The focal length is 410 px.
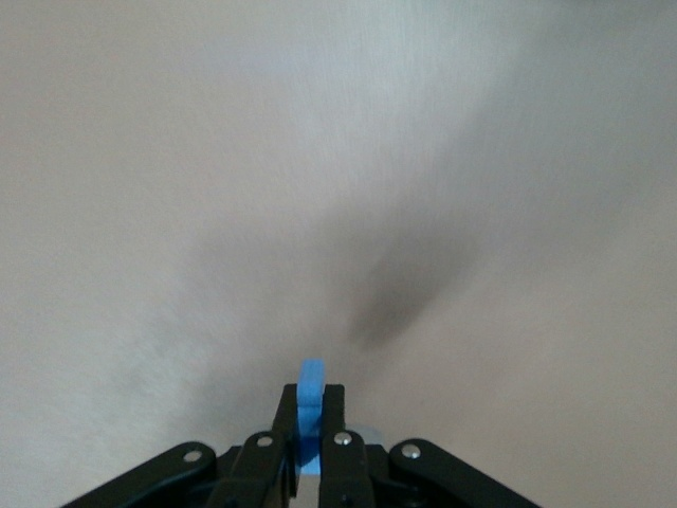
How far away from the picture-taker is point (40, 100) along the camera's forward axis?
0.186 meters

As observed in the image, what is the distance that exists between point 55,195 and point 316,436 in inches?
6.53

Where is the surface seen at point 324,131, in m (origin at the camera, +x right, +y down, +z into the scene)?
(-0.008, -0.056, 0.186)

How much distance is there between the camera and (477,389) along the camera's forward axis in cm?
20.6

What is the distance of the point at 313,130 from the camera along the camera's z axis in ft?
0.610

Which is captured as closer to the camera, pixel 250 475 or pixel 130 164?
pixel 250 475

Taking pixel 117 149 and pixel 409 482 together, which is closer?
pixel 409 482

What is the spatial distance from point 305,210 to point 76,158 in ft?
0.361

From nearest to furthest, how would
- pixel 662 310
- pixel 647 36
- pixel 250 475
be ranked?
pixel 250 475 < pixel 647 36 < pixel 662 310

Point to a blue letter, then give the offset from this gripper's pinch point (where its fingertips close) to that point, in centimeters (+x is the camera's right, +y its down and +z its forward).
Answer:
(309, 404), offset (0.0, -0.9, -2.4)

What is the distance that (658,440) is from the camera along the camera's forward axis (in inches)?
8.18

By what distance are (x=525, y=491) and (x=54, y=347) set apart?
0.256 m

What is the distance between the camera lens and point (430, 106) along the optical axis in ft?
0.600

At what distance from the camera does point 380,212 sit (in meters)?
0.192

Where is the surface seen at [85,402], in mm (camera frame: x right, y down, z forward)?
(-133, 77, 211)

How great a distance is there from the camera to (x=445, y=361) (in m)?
0.203

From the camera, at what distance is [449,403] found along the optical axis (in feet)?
0.680

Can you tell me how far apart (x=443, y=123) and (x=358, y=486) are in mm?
151
